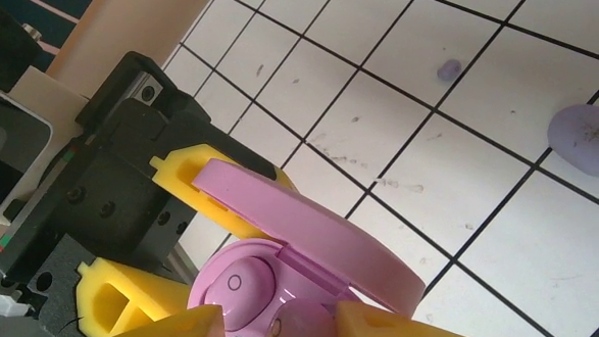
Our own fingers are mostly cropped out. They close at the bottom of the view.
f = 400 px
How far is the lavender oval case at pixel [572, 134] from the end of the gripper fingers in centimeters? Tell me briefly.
That's about 30.5 centimetres.

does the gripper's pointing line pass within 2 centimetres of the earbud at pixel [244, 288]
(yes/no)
Yes.

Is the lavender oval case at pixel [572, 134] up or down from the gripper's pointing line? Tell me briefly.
The gripper should go down.

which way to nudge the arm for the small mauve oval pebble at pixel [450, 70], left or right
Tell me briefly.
Right!

